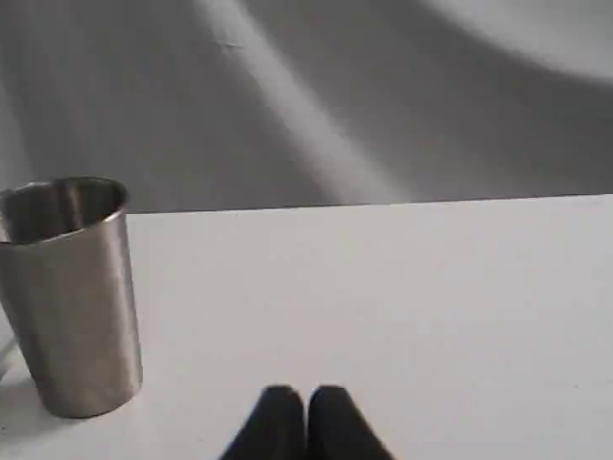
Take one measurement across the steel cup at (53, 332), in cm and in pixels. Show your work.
Physical span ≈ 14.0 cm
Endpoints: (41, 182), (61, 416)
Span in the image = sqrt((61 - 41)^2 + (416 - 182)^2) = 235 px
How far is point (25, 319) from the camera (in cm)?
40.8
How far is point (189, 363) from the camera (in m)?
0.486
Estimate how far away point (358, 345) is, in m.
0.495
